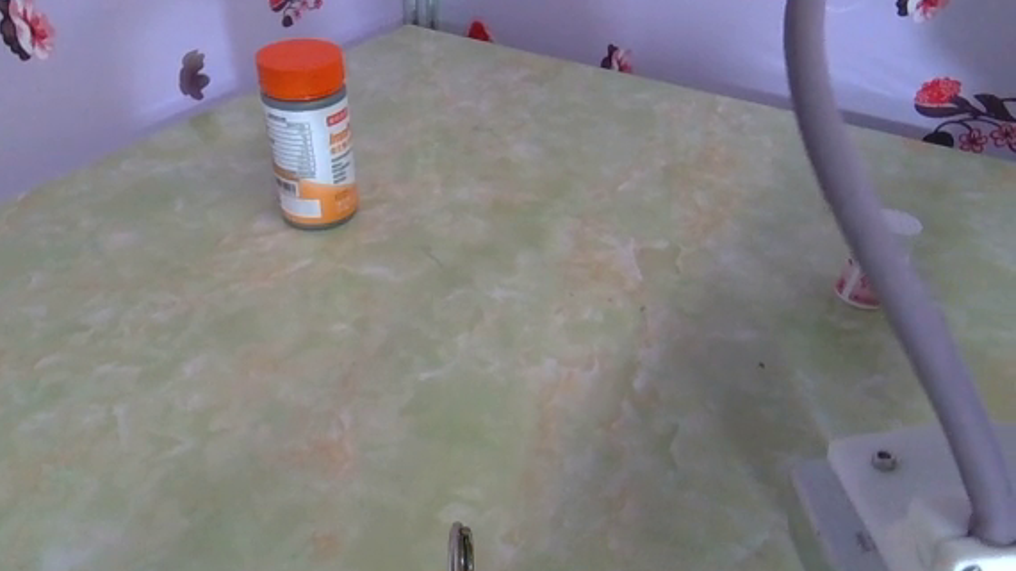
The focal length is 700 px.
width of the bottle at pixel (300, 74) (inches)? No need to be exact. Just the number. 2
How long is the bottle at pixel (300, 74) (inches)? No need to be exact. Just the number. 5
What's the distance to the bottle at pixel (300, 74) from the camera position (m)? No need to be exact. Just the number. 0.40
